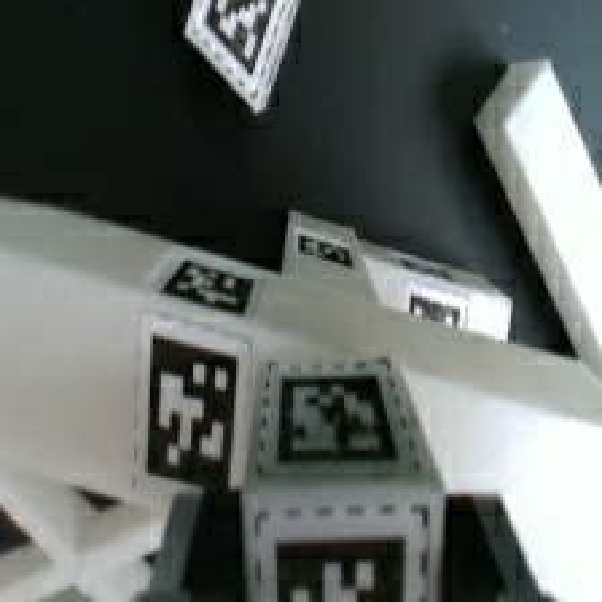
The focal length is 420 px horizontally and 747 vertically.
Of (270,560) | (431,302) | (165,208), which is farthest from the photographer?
(165,208)

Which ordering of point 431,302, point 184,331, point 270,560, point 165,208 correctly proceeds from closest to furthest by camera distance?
point 270,560 → point 184,331 → point 431,302 → point 165,208

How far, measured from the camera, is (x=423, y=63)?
0.187m

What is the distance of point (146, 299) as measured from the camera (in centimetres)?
9.6

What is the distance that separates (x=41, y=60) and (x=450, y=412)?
7.35 inches

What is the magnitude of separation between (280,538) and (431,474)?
2.4 cm

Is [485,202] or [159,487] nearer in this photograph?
[159,487]

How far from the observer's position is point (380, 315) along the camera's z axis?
117mm

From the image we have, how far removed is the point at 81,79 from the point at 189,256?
10.5 cm

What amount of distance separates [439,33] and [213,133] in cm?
10.2

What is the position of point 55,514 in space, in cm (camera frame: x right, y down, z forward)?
(-7.0, 3.4, 12.0)

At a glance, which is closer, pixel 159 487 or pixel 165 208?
pixel 159 487

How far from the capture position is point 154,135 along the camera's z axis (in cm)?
19.0

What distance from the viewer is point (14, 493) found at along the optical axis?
11.5cm

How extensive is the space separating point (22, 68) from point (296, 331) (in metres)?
0.161

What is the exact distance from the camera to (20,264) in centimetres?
9.5

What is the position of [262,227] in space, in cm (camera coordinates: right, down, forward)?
(-2.0, -1.8, 19.6)

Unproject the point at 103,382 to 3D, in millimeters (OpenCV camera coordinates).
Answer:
(-47, 11, 99)

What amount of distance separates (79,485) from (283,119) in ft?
0.395

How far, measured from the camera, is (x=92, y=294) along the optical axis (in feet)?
0.313

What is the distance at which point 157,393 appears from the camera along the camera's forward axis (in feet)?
0.326

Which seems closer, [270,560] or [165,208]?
[270,560]

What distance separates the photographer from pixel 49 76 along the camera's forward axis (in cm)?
18.6
